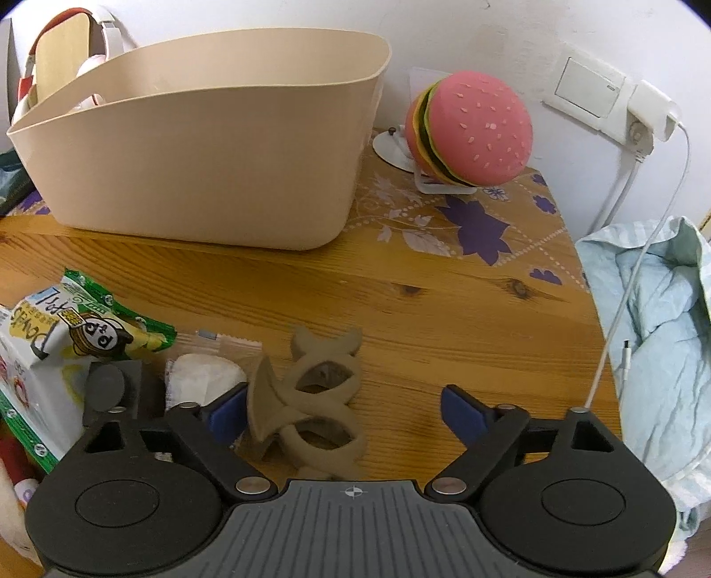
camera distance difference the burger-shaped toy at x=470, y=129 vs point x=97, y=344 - 6.2 cm
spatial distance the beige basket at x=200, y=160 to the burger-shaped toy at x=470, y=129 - 17.1 cm
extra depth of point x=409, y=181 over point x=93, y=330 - 16.1 cm
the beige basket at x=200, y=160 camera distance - 15.1 cm
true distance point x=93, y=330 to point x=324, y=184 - 14.1 cm
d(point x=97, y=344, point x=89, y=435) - 8.2 cm
